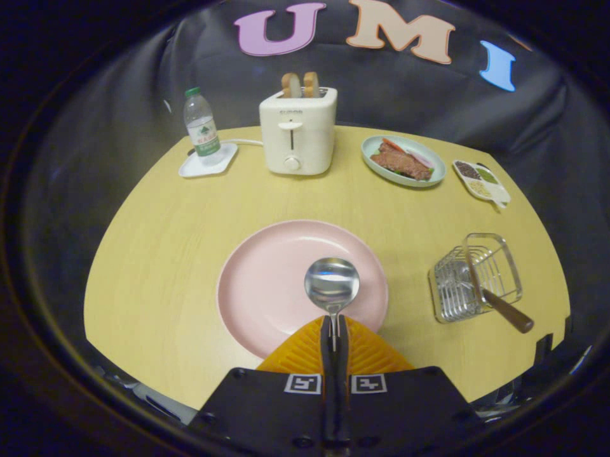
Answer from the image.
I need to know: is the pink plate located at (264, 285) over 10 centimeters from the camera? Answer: Yes.
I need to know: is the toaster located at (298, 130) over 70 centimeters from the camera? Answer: No.
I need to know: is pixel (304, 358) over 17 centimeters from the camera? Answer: No.
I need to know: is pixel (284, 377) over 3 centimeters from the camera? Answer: Yes.
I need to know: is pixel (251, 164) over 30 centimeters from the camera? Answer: Yes.
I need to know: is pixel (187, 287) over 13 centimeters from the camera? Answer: Yes.
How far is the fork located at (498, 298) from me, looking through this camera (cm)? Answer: 11.7 centimeters.
